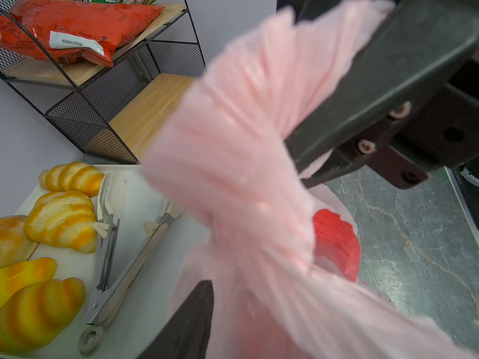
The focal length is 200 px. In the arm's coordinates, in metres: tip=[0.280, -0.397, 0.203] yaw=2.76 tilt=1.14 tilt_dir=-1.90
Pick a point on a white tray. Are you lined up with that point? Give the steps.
White tray: pixel (139, 323)
Going straight down, the gripper lands at: (279, 326)
Offset right in the picture ≈ -0.172 m
Offset up in the picture ≈ 0.004 m
Picture right, in the arm's axes = (cos(yaw), sin(yaw)) = (cos(2.76), sin(2.76)) = (-0.928, 0.372)
Picture up, in the arm's axes = (-sin(yaw), cos(yaw)) = (-0.372, -0.928)
Move = offset right × picture right + offset up × picture up = -0.172 × (-0.928, 0.372) + 0.004 × (-0.372, -0.928) = (0.158, -0.068) m
Goal = tip + move = (0.280, -0.397) + (0.158, -0.068) = (0.438, -0.465) m
Distance to move = √(0.158² + (-0.068)²) = 0.172 m
Lined up (within 0.02 m)? 0.172 ≥ 0.02, so no
